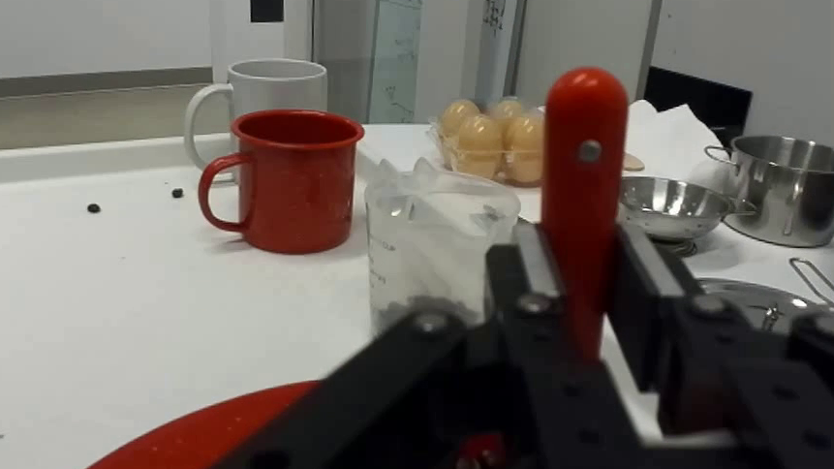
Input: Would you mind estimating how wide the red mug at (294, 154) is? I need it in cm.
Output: 9.6 centimeters
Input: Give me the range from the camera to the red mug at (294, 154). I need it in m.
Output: 0.449 meters
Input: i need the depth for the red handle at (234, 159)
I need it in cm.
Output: 46.2 centimeters
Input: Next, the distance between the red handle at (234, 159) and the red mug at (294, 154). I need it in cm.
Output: 4.4 centimeters
